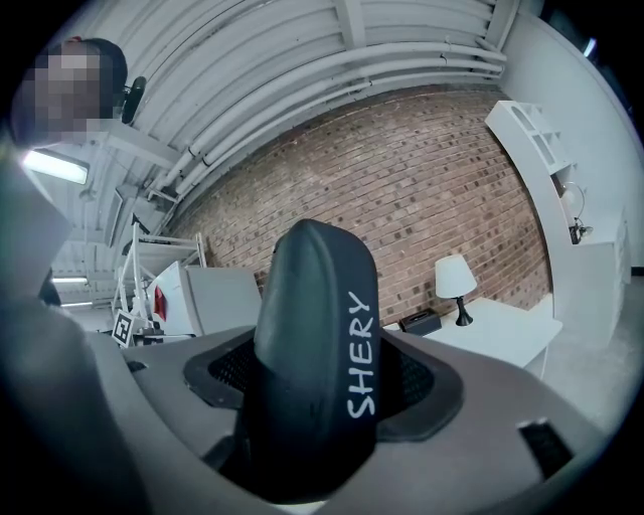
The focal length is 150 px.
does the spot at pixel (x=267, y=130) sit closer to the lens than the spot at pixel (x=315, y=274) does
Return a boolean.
False
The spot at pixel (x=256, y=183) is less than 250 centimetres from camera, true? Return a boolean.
True
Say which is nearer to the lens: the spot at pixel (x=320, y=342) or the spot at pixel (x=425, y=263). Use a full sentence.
Comparing the spot at pixel (x=320, y=342) with the spot at pixel (x=425, y=263), the nearer to the camera is the spot at pixel (x=320, y=342).
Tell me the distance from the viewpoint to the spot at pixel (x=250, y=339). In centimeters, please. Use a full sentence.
Seen from the camera, the spot at pixel (x=250, y=339) lies at a depth of 7.4 centimetres.
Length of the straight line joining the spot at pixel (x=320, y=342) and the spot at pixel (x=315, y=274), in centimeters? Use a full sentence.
The direct distance between the spot at pixel (x=320, y=342) and the spot at pixel (x=315, y=274) works out to 3.3 centimetres.
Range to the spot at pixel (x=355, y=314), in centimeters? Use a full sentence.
Measured from the camera, the spot at pixel (x=355, y=314) is 7.2 centimetres away.
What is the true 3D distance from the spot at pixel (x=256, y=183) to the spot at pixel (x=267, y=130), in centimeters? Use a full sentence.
The estimated distance from the spot at pixel (x=267, y=130) to the spot at pixel (x=256, y=183) is 47.1 centimetres.
